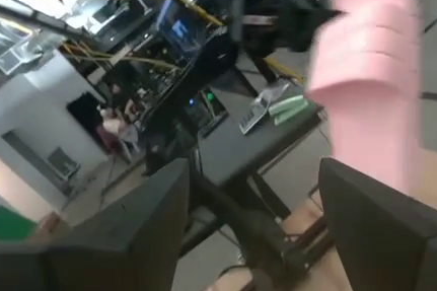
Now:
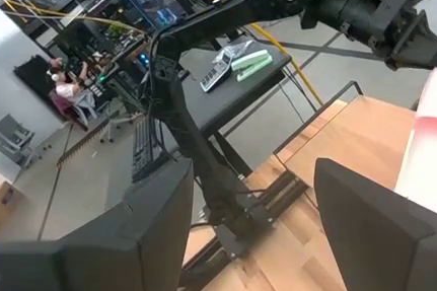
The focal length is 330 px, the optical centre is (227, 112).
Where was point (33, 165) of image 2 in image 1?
[79, 196]
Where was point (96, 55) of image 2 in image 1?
[141, 92]
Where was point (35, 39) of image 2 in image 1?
[87, 76]
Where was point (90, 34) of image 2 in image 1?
[136, 73]
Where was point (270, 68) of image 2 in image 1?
[306, 112]
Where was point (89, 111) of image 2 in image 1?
[133, 145]
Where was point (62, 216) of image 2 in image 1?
hidden
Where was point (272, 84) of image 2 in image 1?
[308, 128]
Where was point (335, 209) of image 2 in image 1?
on the gripper
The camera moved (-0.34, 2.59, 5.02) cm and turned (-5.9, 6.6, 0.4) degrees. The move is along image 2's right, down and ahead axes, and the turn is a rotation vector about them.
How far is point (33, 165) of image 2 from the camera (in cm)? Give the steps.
Same point in image 1: (79, 196)
Lens distortion: small
With the camera's turn undone = (79, 196) rotated by (5.9, -6.6, -0.4) degrees = (35, 166)
Parallax in x = 35 - 33 = 2 px, too small to triangulate
Estimated depth ≈ 611.0 cm
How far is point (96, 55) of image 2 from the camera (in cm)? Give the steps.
Same point in image 1: (141, 92)
Lens distortion: small
With the camera's turn undone = (141, 92) rotated by (5.9, -6.6, -0.4) degrees = (97, 57)
Parallax in y = 57 - 55 = 2 px, too small to triangulate
Estimated depth ≈ 482.6 cm
